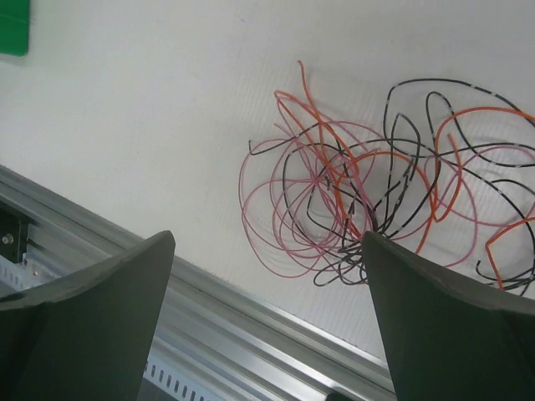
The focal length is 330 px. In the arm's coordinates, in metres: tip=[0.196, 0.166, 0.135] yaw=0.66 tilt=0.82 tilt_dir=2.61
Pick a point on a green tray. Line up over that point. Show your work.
Green tray: at (8, 33)
Spot straight below the gripper: (327, 201)
Gap right in the image ≈ -0.332 m
Gap up in the image ≈ 0.164 m
Image right, in the arm's axes = (cos(yaw), sin(yaw)) = (cos(0.66), sin(0.66)) = (0.790, 0.613)
Image up, in the arm's axes = (-sin(yaw), cos(yaw)) = (-0.613, 0.790)
Move = gap right * image right + gap up * image up = -0.332 * (0.790, 0.613) + 0.164 * (-0.613, 0.790) = (-0.363, -0.074) m
Target = tip + move = (0.196, 0.166) + (-0.363, -0.074) = (-0.167, 0.092) m
Distance to move = sqrt((-0.363)^2 + (-0.074)^2) = 0.370 m
Lined up to begin with (within 0.02 m)? 0.370 >= 0.02, so no
